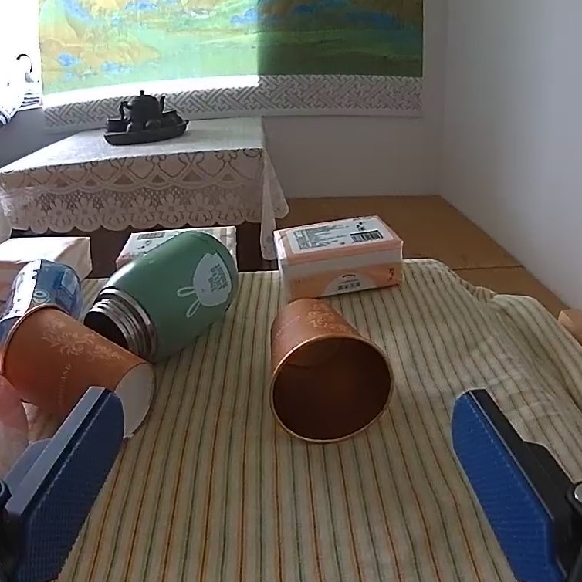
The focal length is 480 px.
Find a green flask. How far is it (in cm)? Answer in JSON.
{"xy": [169, 294], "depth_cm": 33.0}
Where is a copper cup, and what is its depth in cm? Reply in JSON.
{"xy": [53, 356], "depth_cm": 26.0}
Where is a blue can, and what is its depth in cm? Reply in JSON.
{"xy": [45, 283], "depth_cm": 33.9}
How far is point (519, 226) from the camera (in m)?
1.26
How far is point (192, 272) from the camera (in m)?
0.35
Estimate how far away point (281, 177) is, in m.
1.83
